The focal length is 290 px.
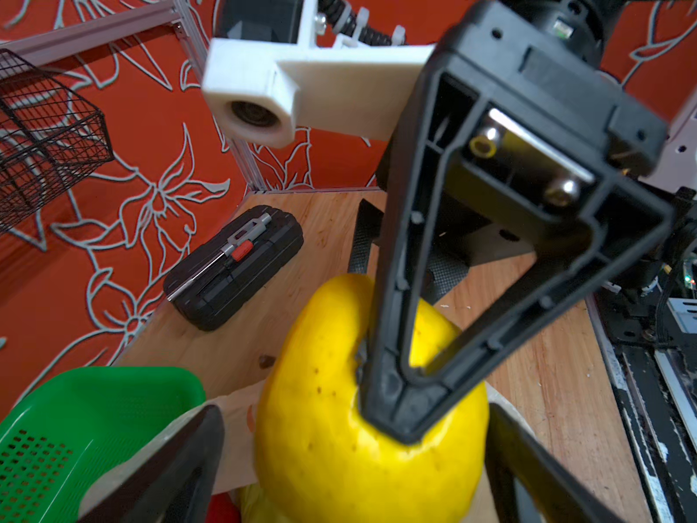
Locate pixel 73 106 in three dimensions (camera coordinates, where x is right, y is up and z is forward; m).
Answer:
(-0.431, 0.227, 0.453)

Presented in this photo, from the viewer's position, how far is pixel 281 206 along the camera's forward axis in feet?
2.371

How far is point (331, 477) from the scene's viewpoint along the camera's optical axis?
71mm

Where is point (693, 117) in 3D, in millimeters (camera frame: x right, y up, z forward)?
(313, 122, 260)

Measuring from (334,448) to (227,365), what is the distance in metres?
0.437

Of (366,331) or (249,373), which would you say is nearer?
(366,331)

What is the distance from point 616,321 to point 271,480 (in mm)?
456

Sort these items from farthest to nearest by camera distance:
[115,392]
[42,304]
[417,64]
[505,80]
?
[42,304], [115,392], [417,64], [505,80]

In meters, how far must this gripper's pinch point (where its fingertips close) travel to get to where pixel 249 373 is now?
0.386

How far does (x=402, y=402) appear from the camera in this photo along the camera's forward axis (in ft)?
0.232

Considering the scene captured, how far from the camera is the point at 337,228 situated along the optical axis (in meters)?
0.620

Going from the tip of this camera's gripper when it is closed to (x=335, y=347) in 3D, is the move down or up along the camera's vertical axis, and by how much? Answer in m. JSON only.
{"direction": "up", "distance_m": 0.027}

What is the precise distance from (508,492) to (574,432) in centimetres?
31.4

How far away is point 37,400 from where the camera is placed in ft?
1.205

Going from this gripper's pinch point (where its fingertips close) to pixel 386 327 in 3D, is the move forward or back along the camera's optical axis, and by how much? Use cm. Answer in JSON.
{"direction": "back", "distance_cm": 2.5}

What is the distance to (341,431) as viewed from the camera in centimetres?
7.1

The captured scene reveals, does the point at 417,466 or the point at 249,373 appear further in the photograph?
the point at 249,373

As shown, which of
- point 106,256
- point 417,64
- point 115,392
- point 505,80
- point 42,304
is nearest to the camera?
point 505,80

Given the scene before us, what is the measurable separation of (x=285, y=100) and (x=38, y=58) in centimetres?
54.8

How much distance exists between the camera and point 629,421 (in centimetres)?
30.6

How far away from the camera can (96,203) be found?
0.496 meters

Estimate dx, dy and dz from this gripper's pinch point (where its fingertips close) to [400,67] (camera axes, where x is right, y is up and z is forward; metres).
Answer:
(0.018, 0.109, 0.002)

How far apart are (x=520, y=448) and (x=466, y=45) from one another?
0.301 ft

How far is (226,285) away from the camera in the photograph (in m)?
0.484

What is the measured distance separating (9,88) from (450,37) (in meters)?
0.594

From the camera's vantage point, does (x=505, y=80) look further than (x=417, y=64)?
No

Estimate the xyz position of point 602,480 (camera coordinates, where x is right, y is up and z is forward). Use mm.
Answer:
(239, -192, 281)
